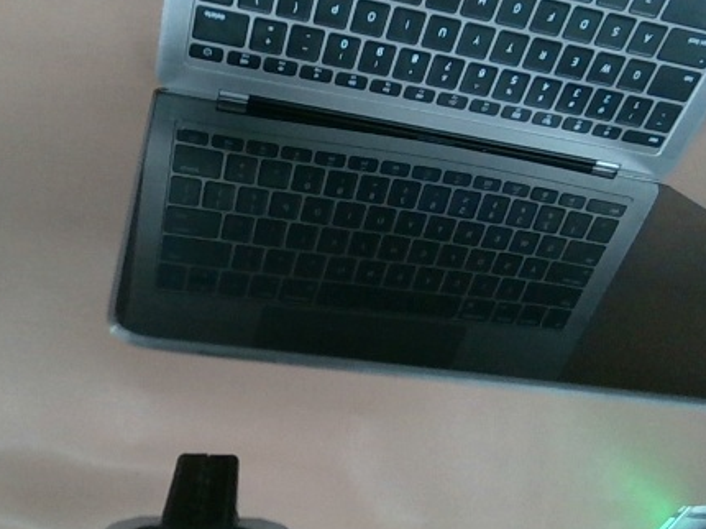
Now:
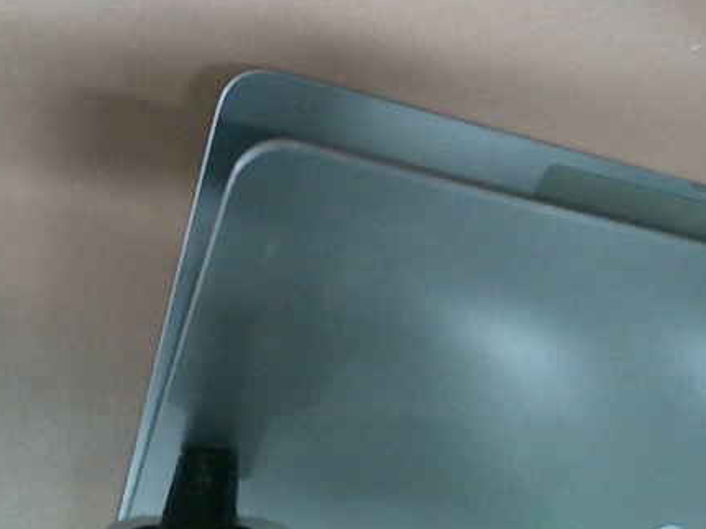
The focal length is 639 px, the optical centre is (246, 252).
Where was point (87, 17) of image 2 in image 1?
out of view
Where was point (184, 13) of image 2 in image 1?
out of view
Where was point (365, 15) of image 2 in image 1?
out of view
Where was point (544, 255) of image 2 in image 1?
out of view
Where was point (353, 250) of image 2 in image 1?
out of view
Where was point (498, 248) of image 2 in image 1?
out of view
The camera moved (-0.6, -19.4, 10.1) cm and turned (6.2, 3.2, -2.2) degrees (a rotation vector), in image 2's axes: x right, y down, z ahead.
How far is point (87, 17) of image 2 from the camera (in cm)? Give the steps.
Same point in image 1: out of view, so can't triangulate
Depth by eye ~ 13.9 cm
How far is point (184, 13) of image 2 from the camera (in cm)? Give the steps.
Same point in image 1: out of view, so can't triangulate
Depth by eye ~ 14.1 cm
